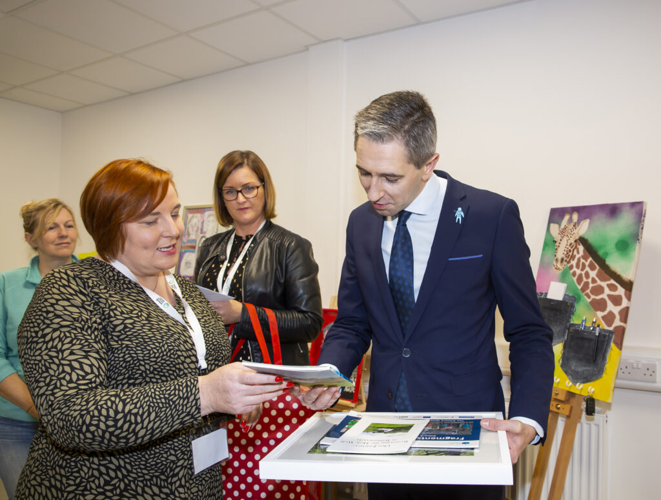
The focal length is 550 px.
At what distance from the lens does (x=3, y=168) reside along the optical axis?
561cm

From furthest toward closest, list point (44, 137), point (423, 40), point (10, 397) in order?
point (44, 137) → point (423, 40) → point (10, 397)

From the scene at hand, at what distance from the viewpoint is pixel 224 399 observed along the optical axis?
127 centimetres

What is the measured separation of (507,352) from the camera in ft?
10.6

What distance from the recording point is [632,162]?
290 cm

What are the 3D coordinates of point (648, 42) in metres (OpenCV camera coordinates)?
(1.67, -1.09, 2.87)

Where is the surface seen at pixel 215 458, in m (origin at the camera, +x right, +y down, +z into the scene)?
(-0.34, 0.61, 1.59)

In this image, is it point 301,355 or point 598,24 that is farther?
point 598,24

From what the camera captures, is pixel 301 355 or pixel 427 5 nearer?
pixel 301 355

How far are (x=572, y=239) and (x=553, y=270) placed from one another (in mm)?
189

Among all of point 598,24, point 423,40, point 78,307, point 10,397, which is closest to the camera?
point 78,307

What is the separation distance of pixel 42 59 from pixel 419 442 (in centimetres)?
472

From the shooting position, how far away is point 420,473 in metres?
0.99

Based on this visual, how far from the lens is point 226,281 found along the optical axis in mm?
2502

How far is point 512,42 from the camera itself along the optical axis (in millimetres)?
3311

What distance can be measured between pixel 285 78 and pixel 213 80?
0.85 m

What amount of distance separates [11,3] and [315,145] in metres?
2.19

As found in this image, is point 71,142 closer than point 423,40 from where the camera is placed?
No

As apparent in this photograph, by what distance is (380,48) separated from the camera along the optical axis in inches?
152

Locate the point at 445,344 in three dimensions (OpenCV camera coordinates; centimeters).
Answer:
(32, 26, 150)

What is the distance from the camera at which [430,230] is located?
1.60 meters

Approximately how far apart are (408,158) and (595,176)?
1998 millimetres

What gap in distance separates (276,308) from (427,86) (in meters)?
1.98
